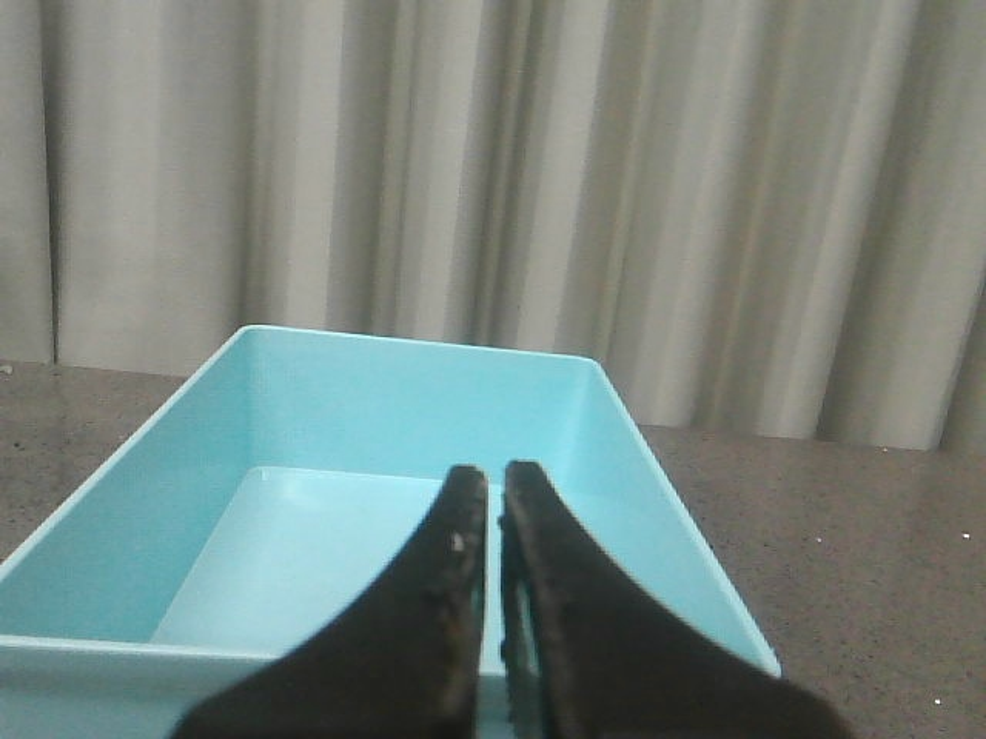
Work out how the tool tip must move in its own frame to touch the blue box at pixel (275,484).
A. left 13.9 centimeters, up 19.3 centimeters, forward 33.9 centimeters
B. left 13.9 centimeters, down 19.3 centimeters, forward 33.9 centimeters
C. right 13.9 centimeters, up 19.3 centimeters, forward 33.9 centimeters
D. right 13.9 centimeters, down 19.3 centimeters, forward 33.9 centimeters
B
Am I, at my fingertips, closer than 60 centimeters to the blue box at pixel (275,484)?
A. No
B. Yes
B
